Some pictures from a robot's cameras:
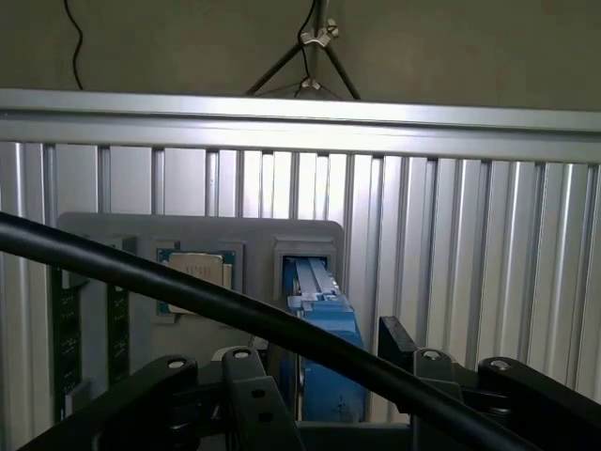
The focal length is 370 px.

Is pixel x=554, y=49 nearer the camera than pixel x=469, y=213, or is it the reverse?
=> Pixel x=469, y=213
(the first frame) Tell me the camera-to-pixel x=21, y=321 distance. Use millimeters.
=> 276 millimeters
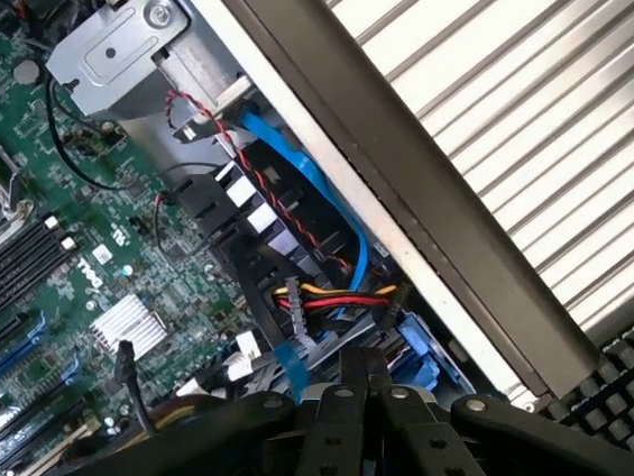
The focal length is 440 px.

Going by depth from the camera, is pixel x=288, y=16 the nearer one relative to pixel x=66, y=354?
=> Yes
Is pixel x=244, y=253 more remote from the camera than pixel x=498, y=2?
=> No
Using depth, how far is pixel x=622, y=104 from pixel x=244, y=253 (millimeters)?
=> 351 millimeters
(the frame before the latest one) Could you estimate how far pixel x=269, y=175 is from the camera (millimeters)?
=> 269 millimeters
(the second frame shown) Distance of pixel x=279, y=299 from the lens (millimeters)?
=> 184 millimeters
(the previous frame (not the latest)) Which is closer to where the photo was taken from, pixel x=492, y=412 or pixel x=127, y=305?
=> Pixel x=492, y=412
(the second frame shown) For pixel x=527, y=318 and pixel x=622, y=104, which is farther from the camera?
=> Pixel x=622, y=104
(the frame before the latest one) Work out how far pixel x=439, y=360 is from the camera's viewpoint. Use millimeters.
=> 104 millimeters
